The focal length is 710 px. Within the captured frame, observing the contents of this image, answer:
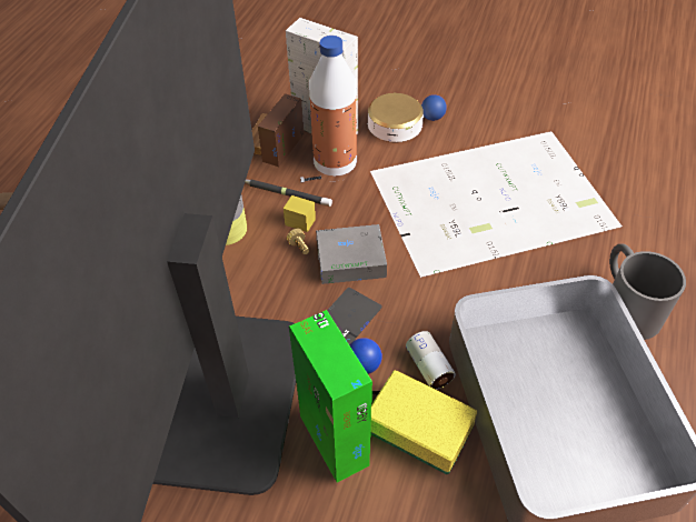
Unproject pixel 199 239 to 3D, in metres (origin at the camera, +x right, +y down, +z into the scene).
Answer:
(-0.125, -0.018, 0.604)

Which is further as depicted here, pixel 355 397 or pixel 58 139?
pixel 355 397

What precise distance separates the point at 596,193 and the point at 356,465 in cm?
54.5

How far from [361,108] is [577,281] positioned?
48.3 cm

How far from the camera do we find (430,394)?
778 mm

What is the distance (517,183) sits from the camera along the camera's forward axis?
1.041 m

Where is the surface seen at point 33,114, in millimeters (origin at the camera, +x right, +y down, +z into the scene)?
(-504, -235, 1153)

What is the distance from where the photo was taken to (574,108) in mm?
1151

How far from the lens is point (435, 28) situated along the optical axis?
1.300 m

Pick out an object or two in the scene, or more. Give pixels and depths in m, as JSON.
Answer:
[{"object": "ball", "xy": [434, 108], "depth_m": 1.104}, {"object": "box", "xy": [350, 253], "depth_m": 0.922}, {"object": "block", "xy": [299, 213], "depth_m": 0.961}, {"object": "can", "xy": [395, 117], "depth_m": 1.086}]

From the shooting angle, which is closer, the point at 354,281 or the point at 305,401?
the point at 305,401

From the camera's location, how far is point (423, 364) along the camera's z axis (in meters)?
0.818

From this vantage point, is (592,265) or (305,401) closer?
(305,401)

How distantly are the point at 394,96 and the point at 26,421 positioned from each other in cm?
84.4

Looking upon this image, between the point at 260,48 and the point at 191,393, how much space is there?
694 mm

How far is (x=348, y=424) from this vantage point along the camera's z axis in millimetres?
667

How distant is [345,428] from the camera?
2.193 feet

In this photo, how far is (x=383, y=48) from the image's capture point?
1262 millimetres
